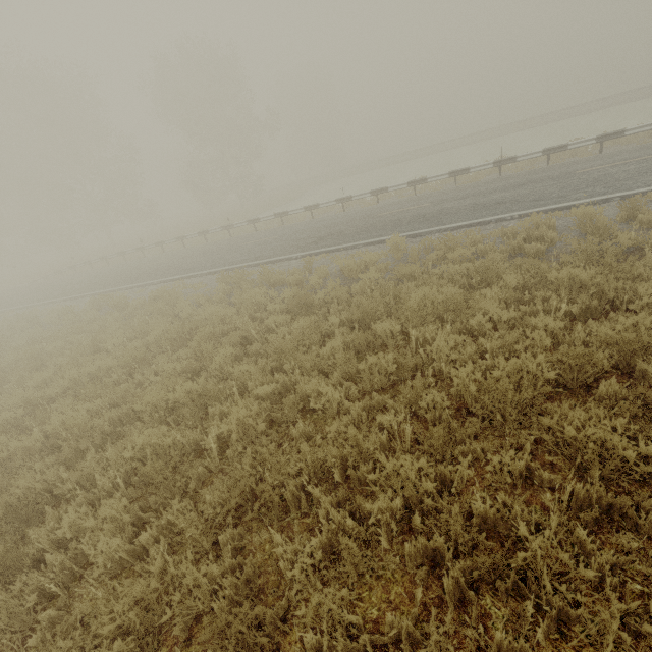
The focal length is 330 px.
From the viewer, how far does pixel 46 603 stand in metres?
3.35

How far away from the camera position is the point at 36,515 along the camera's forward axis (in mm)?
4625

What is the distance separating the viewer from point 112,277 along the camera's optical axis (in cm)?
1923

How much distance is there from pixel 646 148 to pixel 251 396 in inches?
684

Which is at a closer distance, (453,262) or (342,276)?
(453,262)

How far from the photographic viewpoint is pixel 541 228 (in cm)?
771

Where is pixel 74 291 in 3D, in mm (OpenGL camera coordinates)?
(-14407, 1958, -18703)

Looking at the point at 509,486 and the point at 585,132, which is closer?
the point at 509,486

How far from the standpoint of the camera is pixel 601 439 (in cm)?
292

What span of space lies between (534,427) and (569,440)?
0.66 m

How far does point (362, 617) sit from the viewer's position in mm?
2738

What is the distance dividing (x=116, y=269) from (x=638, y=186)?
85.1ft

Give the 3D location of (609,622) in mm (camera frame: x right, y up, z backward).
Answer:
(1787, -1870, -2053)

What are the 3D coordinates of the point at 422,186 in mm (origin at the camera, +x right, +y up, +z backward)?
(5800, 8378, -19641)

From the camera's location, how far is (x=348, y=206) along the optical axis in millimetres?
20969

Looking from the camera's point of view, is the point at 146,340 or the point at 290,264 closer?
the point at 146,340

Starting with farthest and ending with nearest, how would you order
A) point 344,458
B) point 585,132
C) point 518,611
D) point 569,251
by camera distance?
point 585,132
point 569,251
point 344,458
point 518,611

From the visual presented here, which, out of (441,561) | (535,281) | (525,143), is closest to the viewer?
(441,561)

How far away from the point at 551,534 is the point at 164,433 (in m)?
4.65

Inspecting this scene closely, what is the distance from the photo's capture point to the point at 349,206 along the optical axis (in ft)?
68.8

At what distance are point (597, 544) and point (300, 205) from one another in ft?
108

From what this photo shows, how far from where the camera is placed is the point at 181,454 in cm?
497
